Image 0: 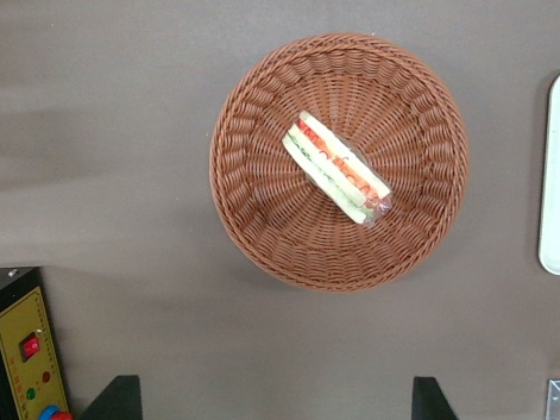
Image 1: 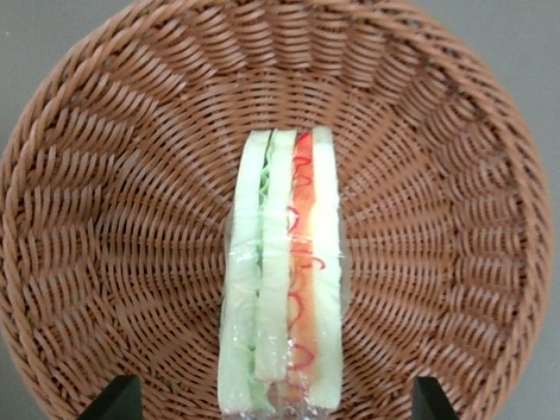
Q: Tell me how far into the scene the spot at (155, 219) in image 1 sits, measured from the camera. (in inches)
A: 11.0
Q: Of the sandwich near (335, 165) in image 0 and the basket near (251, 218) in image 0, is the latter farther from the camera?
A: Yes
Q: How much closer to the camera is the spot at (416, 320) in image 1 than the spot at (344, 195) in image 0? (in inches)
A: 7.5
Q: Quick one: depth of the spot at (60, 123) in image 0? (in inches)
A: 22.9
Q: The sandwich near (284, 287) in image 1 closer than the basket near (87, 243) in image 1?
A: Yes
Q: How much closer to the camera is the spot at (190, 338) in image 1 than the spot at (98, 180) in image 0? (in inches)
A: 12.2
